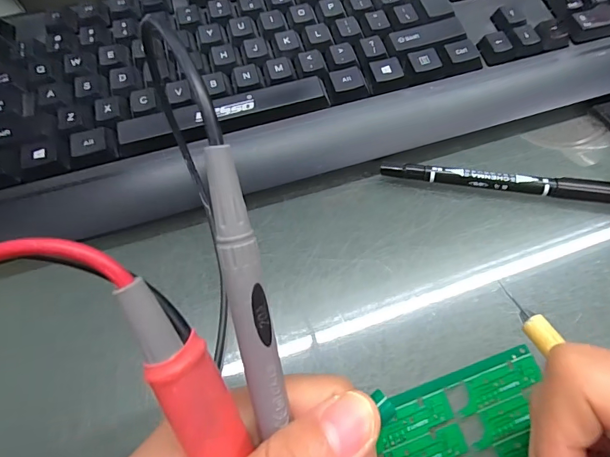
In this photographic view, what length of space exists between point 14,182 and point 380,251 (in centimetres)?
18.9

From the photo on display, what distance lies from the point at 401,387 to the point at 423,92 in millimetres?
161

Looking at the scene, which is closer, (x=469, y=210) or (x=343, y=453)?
(x=343, y=453)

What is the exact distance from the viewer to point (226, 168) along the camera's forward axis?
0.099 m

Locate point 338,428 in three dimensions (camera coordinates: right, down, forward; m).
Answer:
(0.010, 0.052, 0.108)

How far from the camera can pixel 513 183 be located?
20.6 centimetres

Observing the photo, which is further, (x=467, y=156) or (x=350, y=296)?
(x=467, y=156)

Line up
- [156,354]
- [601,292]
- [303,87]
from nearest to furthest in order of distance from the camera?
[156,354] < [601,292] < [303,87]

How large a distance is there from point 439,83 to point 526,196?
3.27 inches

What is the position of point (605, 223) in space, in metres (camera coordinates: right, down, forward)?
(0.163, -0.003, 0.198)

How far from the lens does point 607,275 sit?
0.611 ft

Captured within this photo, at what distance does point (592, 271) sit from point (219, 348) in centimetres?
18.6

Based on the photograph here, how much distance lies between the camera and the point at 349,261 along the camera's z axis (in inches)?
8.17

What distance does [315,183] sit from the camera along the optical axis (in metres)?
0.231

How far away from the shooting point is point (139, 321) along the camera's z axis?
3.68 inches

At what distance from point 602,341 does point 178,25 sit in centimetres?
28.6

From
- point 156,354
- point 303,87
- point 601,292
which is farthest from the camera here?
point 303,87

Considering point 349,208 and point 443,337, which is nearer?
point 443,337

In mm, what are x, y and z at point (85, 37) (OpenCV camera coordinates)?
(-128, -114, 250)

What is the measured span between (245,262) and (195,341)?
0.023m

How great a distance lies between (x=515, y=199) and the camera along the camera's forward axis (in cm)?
21.0

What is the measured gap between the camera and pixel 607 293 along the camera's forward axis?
0.182m

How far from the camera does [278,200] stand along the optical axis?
0.230 meters
